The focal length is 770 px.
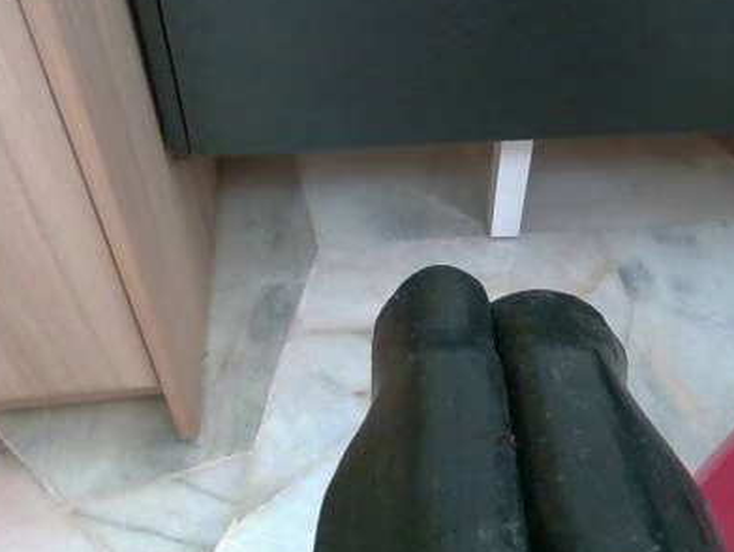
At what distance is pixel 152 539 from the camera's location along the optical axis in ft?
2.270

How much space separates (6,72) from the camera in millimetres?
460

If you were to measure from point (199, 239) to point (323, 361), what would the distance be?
186mm

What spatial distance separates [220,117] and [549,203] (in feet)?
1.571

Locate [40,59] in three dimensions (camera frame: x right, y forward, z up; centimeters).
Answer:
(-18.8, 45.6, 12.5)

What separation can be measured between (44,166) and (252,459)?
353 millimetres

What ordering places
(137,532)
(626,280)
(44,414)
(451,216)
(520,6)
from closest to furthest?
(520,6) → (137,532) → (44,414) → (626,280) → (451,216)

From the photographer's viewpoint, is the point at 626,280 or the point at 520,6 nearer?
the point at 520,6

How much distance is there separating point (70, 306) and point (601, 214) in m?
0.655

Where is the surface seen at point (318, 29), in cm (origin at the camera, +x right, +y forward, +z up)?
(-3.9, 63.4, 20.4)

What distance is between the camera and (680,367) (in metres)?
0.801

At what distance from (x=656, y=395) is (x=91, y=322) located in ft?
1.800

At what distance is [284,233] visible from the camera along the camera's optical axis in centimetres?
95.8

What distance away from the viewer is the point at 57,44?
1.477 ft

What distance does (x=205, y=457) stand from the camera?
746 millimetres

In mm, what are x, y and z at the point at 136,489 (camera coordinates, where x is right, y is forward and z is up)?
(-212, 725, -197)

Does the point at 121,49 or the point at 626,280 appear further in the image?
the point at 626,280

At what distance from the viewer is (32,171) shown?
512mm

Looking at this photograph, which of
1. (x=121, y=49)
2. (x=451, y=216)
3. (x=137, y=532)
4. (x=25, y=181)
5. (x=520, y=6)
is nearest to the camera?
(x=25, y=181)

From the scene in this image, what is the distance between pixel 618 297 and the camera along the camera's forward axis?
873 mm

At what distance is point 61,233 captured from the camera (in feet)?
1.812

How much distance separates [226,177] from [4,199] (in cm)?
51.6

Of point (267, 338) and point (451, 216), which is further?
point (451, 216)
